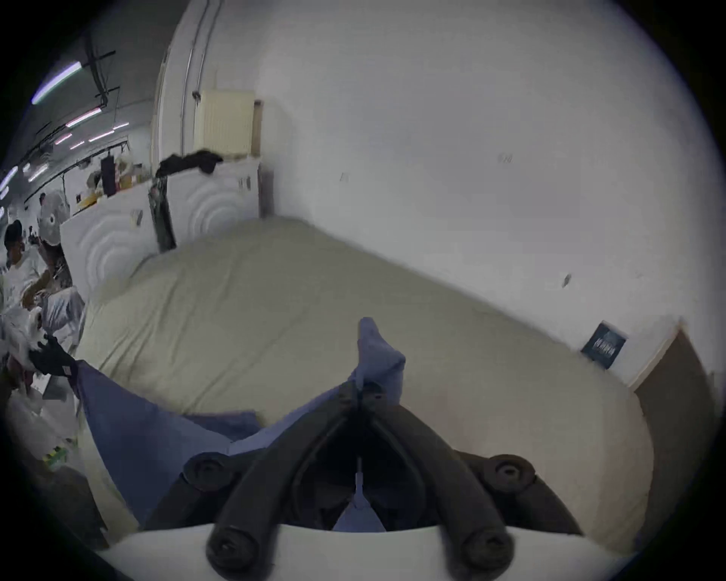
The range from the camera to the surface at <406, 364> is 42.5 cm.
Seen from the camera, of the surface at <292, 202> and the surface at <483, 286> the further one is the surface at <292, 202>.
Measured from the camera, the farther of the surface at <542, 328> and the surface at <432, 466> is the surface at <542, 328>.
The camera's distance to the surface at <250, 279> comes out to 60.1 cm.
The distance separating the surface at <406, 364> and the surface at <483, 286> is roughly 47.1 cm.
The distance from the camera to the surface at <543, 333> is 56.2 cm.
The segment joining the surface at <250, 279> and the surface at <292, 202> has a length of 74.8 cm.
